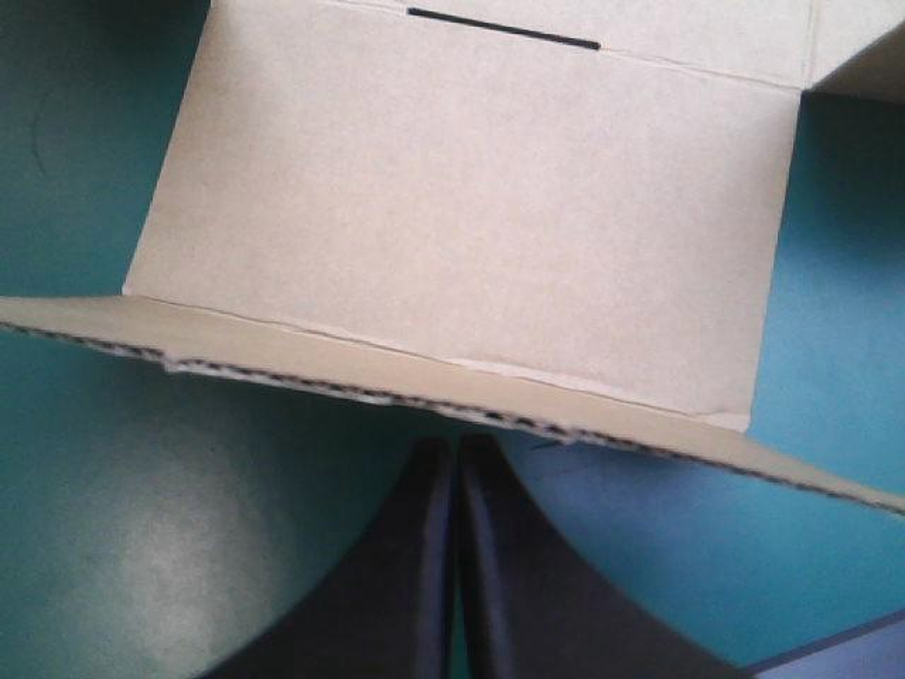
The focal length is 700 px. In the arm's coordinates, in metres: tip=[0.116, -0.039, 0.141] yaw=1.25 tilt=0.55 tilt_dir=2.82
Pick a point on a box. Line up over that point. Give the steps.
Box: at (501, 211)
Where the gripper would land: (454, 468)
Gap right in the image ≈ 0.015 m
Gap up in the image ≈ 0.072 m
Image right, in the arm's axes = (cos(yaw), sin(yaw)) = (cos(1.25), sin(1.25)) = (0.315, 0.949)
Image up, in the arm's axes = (-sin(yaw), cos(yaw)) = (-0.949, 0.315)
Move = gap right · image right + gap up · image up = 0.015 · (0.315, 0.949) + 0.072 · (-0.949, 0.315) = (-0.064, 0.037) m
Target = tip + move = (0.116, -0.039) + (-0.064, 0.037) = (0.052, -0.002) m
Length of the move = √((-0.064)² + 0.037²) = 0.074 m
Lined up before moving (within 0.02 m)? 0.074 ≥ 0.02, so no
